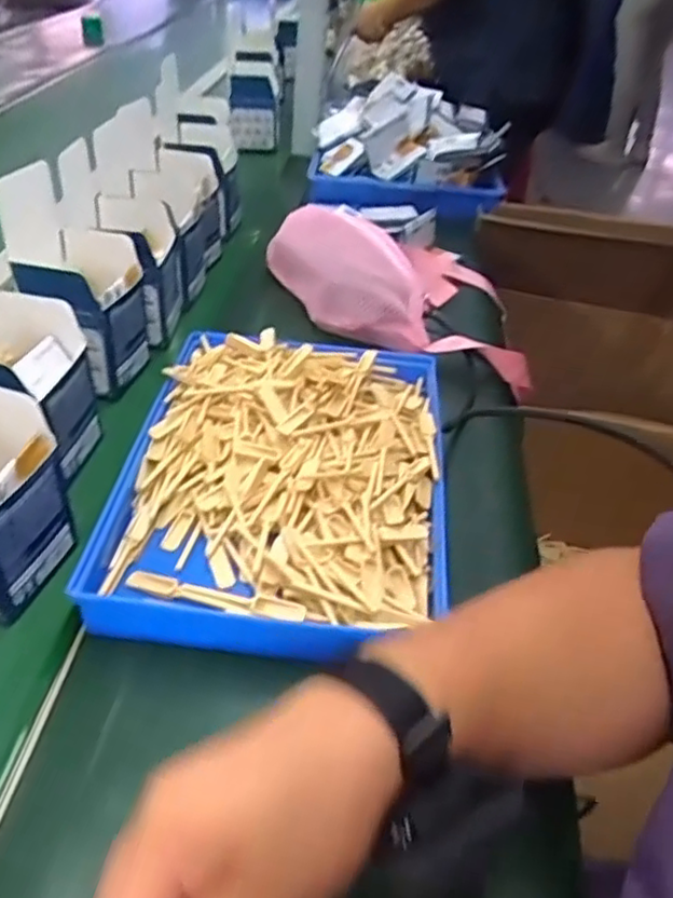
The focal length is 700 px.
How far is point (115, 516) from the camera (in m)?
0.515
